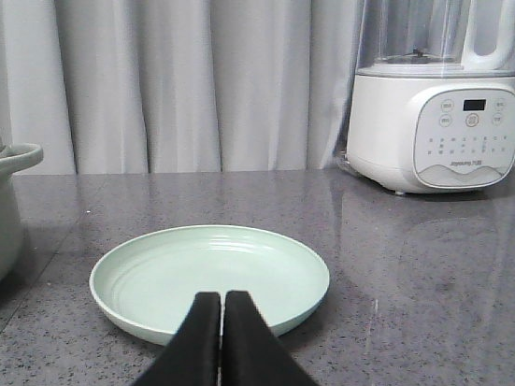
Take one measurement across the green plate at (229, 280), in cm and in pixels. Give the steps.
Actual span ≈ 19.1 cm
Edge pixels: (91, 292), (328, 272)
Span in pixels = √((328 - 91)² + (292 - 272)²) = 238 px
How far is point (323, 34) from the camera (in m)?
0.770
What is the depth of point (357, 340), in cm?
34.5
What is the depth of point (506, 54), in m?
0.625
